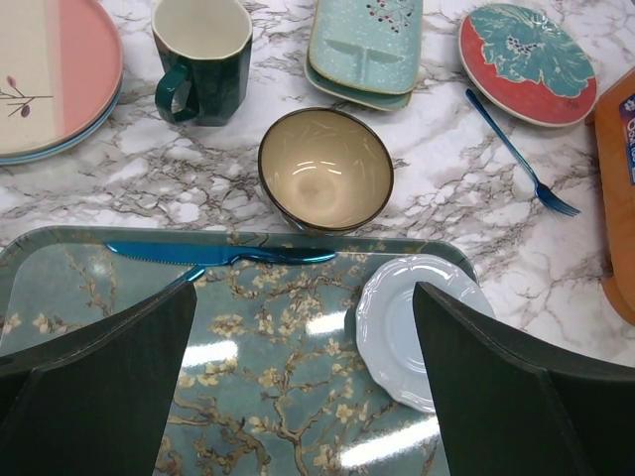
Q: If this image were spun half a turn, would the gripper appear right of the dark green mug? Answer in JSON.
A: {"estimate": "no"}
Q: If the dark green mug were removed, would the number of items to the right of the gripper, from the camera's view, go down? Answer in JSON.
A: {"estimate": "no"}
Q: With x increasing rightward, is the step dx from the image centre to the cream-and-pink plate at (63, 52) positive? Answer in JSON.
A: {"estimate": "no"}
